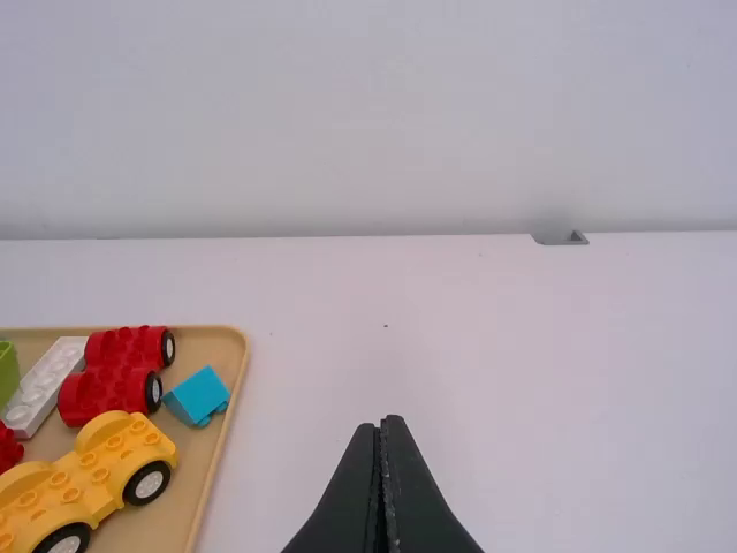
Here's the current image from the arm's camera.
Prompt: The arm must reach the yellow plastic car base block @ (77, 489), starting from the little blue block @ (200, 396); which direction across the image is that, left or right?
Response: left

Prompt: Poking the brown tray @ (162, 527) so it moves away from the image's vertical centre line: left or right side?
Response: right

Prompt: Reading this photo right to left, which comes first, the yellow plastic car base block @ (77, 489) or the little blue block @ (200, 396)?
Response: the little blue block

